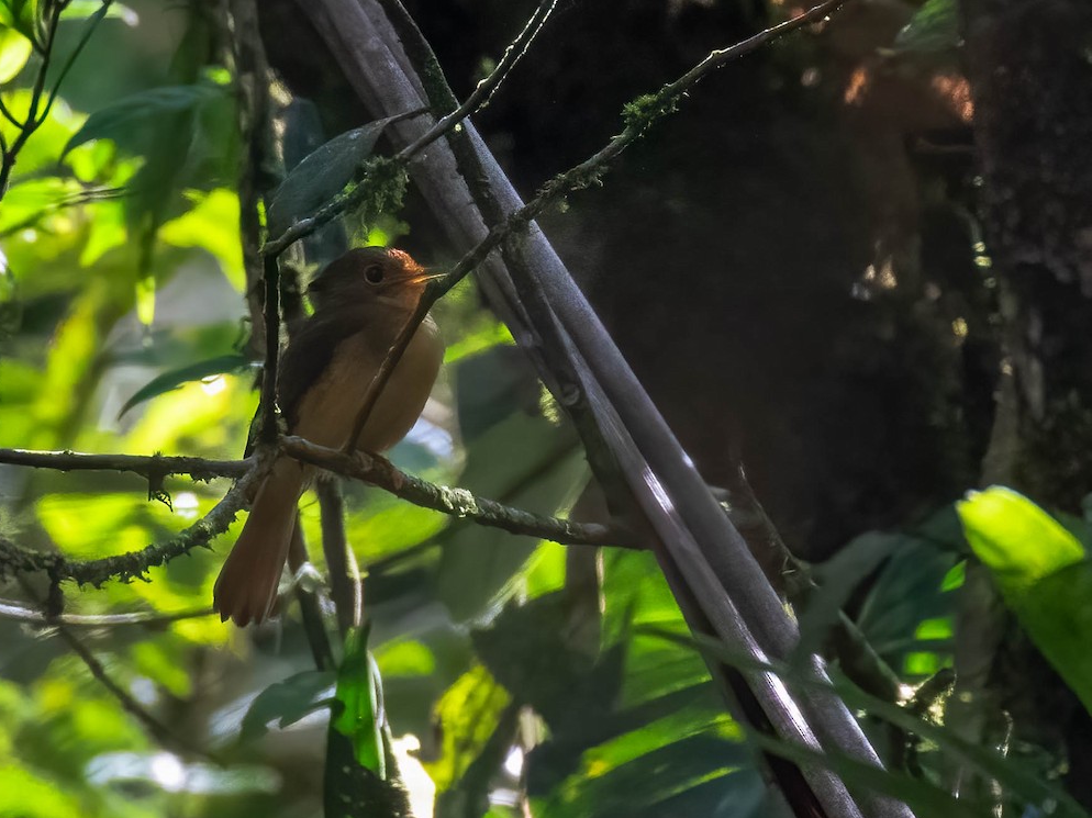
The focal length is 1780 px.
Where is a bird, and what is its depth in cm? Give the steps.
Position in the image: (334, 404)
Opposite edges: (231, 620), (405, 255)
Span in the image = sqrt((405 - 231)^2 + (620 - 255)^2) = 404 px
Physical span: about 17.3 cm
Distance from the camera = focal length * physical span / span in the image = 1780 * 17.3 / 404 = 76.2 cm
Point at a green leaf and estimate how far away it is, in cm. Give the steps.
Position in the image: (516, 482)
Opposite edges: (453, 616), (547, 422)
Span in the image = sqrt((547 - 453)^2 + (616 - 422)^2) = 216 px
Physical span: about 8.6 cm
Distance from the camera = focal length * physical span / span in the image = 1780 * 8.6 / 216 = 70.9 cm
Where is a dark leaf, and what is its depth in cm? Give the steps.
Position in the image: (143, 110)
Opposite edges: (63, 149), (223, 87)
Span in the image = sqrt((223 - 63)^2 + (149 - 87)^2) = 172 px
Physical span: about 8.3 cm
Distance from the camera = focal length * physical span / span in the image = 1780 * 8.3 / 172 = 85.9 cm
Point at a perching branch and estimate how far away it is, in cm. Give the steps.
Position in the image: (453, 497)
Opposite edges: (281, 443), (643, 546)
Span in the image = sqrt((643 - 281)^2 + (546 - 443)^2) = 376 px
Physical span: about 14.4 cm
Distance from the camera = focal length * physical span / span in the image = 1780 * 14.4 / 376 = 68.2 cm
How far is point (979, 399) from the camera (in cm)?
69.8
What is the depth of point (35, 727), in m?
1.10
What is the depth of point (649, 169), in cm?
60.5
